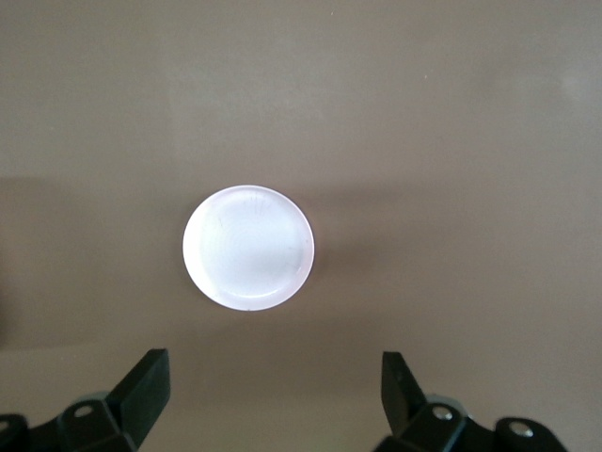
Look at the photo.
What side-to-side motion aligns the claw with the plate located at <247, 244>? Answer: About 2.6 in to the left, I think.
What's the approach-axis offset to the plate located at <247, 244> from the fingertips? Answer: Close to 14.5 in.
